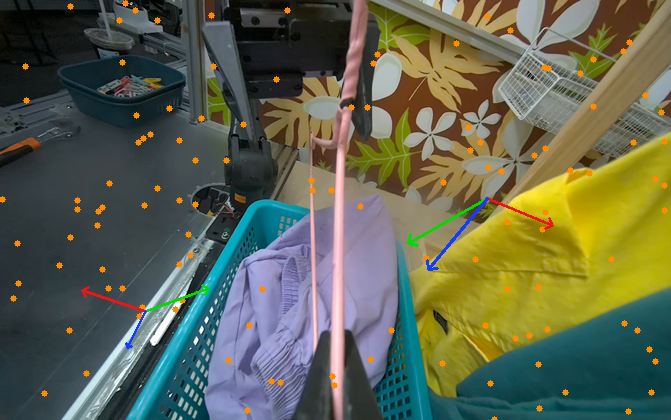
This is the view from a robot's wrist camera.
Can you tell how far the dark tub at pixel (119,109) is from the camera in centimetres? 53.0 centimetres
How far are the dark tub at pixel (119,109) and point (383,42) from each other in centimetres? 62.4 centimetres
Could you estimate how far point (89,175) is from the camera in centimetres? 44.4 centimetres
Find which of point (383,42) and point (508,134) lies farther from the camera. point (508,134)
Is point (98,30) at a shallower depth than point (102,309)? no
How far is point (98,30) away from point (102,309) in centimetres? 72.5 centimetres
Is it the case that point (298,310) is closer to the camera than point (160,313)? yes
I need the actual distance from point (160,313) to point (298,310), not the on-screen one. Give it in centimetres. 22.1 centimetres
